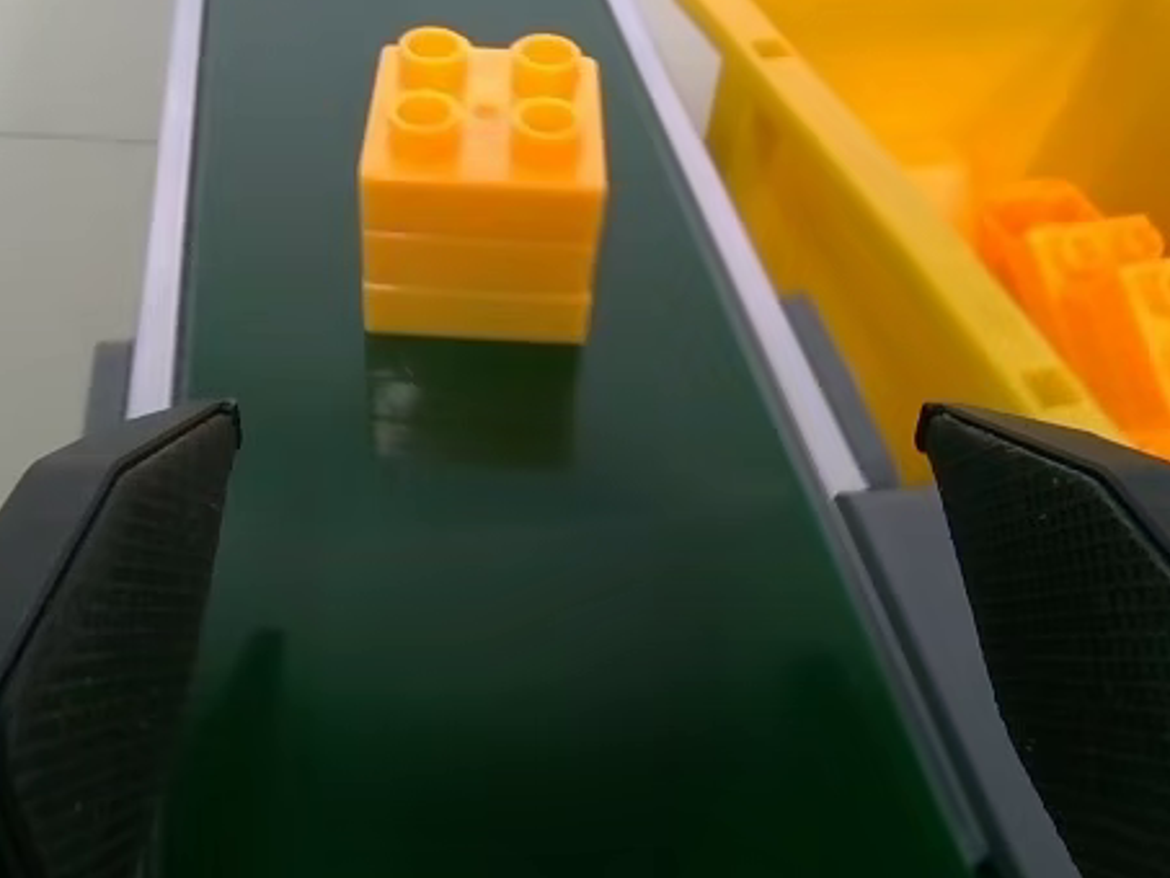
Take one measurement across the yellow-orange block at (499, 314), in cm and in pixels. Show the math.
True size ≈ 3.0 cm
Edge pixels: (364, 307), (588, 320)
Apparent size = sqrt((588 - 364)^2 + (320 - 307)^2) = 224 px
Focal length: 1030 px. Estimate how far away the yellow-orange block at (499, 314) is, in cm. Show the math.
Depth = focal length * true size / apparent size = 1030 * 3.0 / 224 = 13.8 cm
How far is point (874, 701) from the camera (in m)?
0.106
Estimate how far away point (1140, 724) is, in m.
0.067
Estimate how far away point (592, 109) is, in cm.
13.0
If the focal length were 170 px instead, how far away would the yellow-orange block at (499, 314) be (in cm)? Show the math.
Depth = focal length * true size / apparent size = 170 * 3.0 / 224 = 2.3 cm
